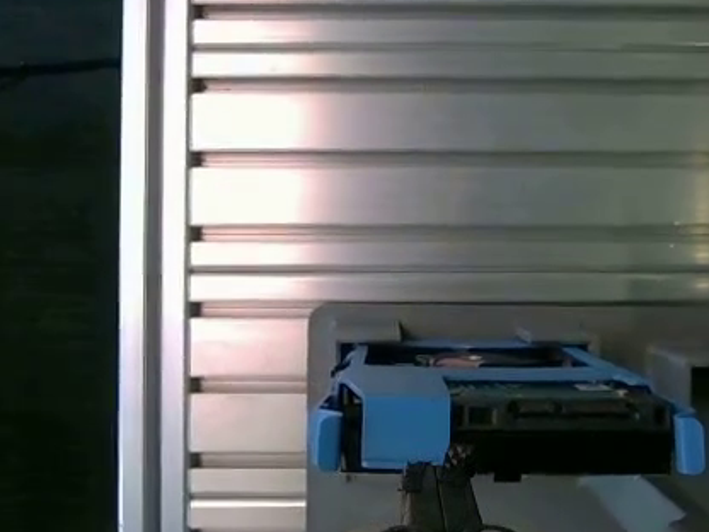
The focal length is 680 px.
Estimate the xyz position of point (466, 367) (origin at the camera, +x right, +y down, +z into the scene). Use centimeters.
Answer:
(4.6, 4.1, 27.5)

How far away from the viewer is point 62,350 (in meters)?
1.218

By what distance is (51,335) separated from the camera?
3.999ft

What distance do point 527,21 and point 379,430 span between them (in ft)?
0.814

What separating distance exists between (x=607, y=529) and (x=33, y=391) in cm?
111.8

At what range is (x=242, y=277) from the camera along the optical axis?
36.3 centimetres

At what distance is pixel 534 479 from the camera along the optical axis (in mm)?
348

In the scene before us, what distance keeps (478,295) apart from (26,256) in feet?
3.532

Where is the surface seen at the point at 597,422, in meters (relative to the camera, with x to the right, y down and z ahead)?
(0.073, 0.047, 0.202)

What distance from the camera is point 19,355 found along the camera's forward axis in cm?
122.3

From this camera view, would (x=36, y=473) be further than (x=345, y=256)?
Yes

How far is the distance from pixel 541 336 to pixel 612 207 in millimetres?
80

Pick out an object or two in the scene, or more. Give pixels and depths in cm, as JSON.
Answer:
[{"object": "slatted table", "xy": [532, 67], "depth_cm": 35.0}, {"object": "disk", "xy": [532, 413], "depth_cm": 20.3}]

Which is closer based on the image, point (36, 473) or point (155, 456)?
point (155, 456)

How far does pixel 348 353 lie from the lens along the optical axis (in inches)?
12.61

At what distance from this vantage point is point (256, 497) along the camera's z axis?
36.5cm

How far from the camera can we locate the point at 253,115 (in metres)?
0.360

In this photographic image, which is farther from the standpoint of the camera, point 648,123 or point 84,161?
point 84,161
